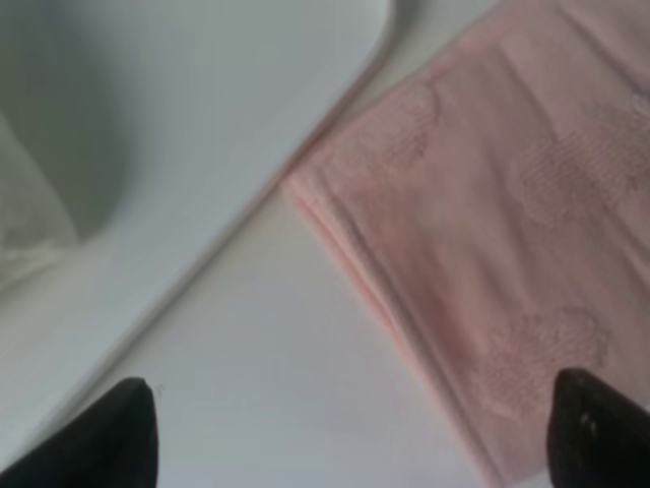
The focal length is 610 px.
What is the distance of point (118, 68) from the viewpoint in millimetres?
245

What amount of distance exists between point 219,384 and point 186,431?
0.020 metres

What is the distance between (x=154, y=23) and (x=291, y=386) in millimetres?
149

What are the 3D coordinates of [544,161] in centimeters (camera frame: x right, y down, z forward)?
(7.0, -2.8, 20.2)

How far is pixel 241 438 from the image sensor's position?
213mm

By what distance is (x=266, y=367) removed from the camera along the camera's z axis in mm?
215

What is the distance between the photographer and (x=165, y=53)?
9.45 inches

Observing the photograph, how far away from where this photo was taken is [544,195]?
200 millimetres

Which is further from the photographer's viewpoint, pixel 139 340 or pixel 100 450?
pixel 139 340

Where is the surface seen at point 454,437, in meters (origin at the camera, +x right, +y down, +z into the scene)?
(0.039, 0.060, 0.197)

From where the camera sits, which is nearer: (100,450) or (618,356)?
(100,450)

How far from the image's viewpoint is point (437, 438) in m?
0.198

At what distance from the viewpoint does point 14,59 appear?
25.8 centimetres

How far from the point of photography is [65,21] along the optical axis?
254 millimetres

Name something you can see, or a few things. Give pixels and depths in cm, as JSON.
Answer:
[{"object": "tray", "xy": [204, 122], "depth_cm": 23.2}]

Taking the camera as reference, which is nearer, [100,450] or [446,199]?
[100,450]

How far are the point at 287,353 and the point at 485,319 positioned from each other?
6.8cm

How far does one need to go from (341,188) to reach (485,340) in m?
0.070
